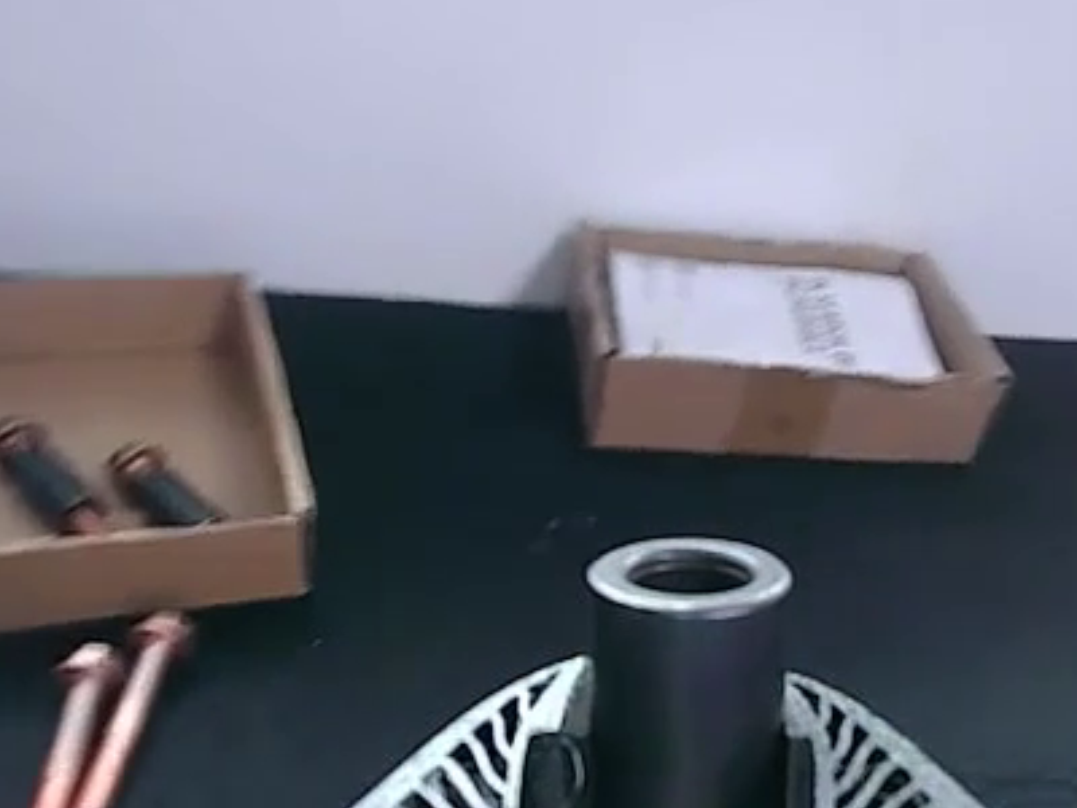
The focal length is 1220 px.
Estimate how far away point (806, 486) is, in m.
0.55
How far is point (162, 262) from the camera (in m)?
0.56
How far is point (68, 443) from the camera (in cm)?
47.9
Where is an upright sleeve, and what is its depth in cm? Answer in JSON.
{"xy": [687, 763], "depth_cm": 12.2}
